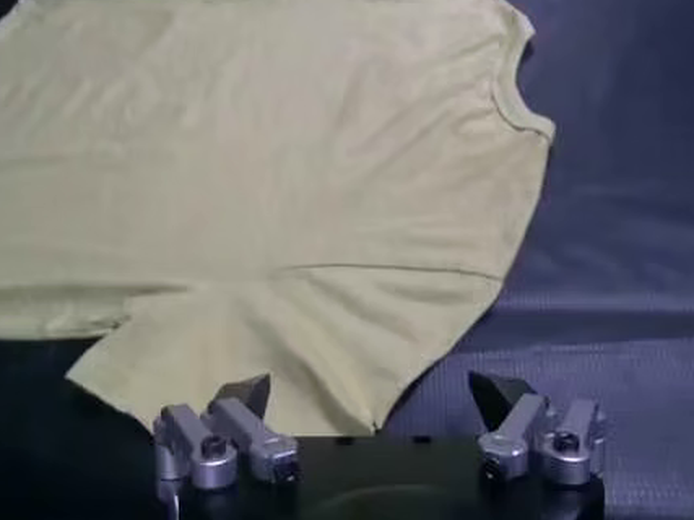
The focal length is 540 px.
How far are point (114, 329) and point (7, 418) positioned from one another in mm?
71

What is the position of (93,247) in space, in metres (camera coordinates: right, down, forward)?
(-0.170, -0.008, 0.357)

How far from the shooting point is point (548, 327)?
0.273 m

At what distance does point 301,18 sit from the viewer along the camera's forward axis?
531mm

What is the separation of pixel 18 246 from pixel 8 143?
14.5cm

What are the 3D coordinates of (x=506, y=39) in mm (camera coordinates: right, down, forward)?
(135, -187, 453)

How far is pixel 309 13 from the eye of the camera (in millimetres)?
534

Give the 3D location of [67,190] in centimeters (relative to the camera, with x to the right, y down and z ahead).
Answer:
(-21.1, -5.2, 40.2)

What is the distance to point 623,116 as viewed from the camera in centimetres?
36.8

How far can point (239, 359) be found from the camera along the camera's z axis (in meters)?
0.286

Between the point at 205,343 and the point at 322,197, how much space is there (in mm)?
123

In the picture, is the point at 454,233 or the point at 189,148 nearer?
the point at 454,233

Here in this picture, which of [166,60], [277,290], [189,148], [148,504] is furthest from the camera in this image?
[166,60]

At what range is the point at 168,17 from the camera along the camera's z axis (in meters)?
0.579

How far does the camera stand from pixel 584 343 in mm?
264

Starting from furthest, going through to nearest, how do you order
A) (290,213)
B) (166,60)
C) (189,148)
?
(166,60) > (189,148) > (290,213)

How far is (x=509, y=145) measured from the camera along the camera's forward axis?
0.364 meters

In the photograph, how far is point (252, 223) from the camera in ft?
1.147

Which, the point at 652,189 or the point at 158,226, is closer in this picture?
the point at 652,189

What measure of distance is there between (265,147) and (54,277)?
16.9 cm

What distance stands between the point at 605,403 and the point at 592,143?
187 mm

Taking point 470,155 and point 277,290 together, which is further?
point 470,155

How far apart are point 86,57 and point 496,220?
18.17 inches
